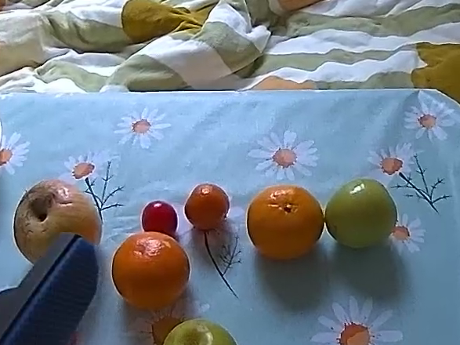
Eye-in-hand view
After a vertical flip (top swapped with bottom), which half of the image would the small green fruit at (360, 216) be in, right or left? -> Right
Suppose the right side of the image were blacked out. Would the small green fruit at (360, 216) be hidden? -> Yes
